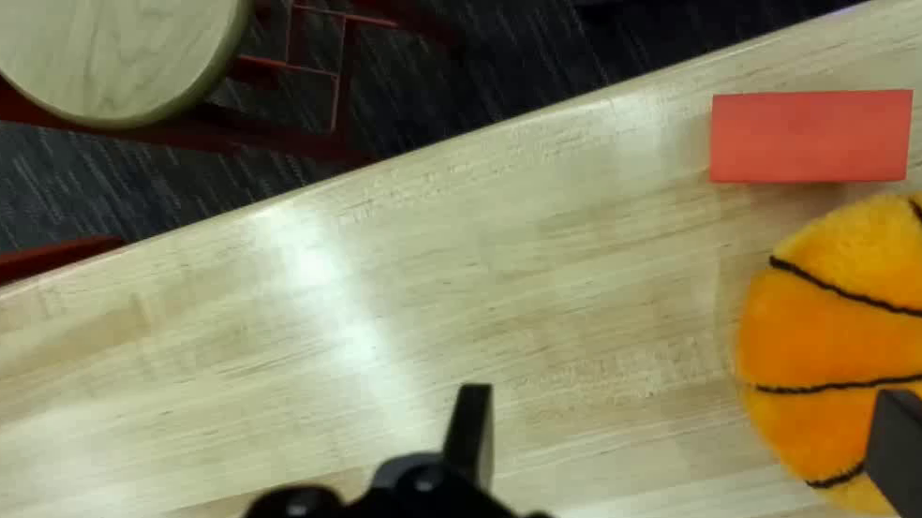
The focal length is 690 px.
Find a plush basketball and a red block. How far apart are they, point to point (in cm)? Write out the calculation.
Plush basketball: at (919, 296), depth ≈ 24.0 cm
Red block: at (799, 137), depth ≈ 29.1 cm
Gap across the image ≈ 7.4 cm
Depth gap = 29.1 - 24.0 = 5.1 cm
Straight-line distance = √(gap across the image² + depth gap²) = √(7.4² + 5.1²) = 9.0 cm
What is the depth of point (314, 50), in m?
1.256
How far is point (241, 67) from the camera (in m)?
1.221
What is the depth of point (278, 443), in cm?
40.9
